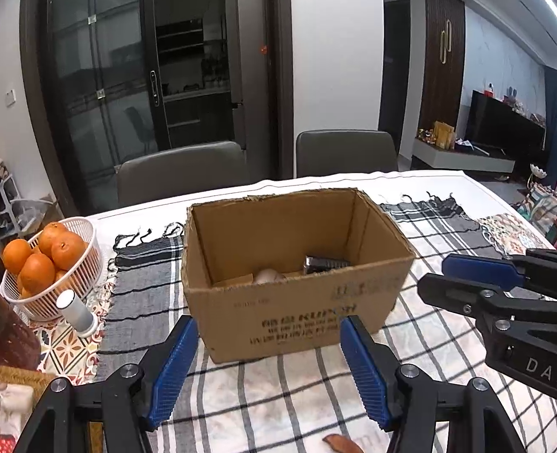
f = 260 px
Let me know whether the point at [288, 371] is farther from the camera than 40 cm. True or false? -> False
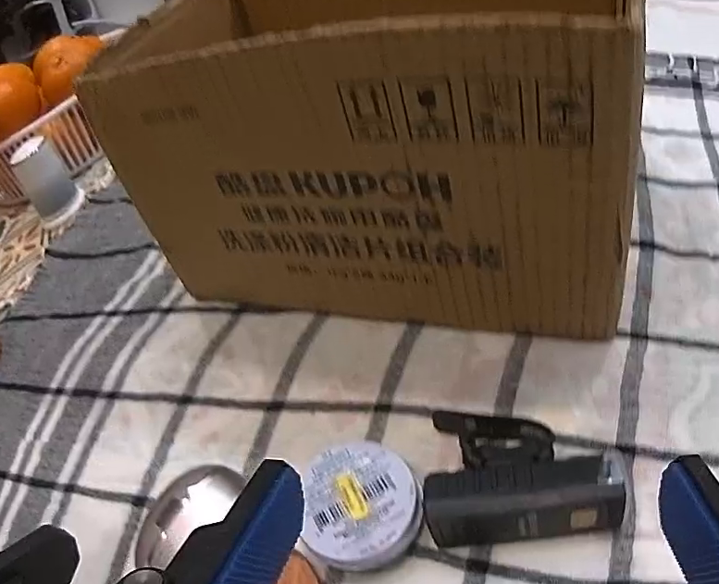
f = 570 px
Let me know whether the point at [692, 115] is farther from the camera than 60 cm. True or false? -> False
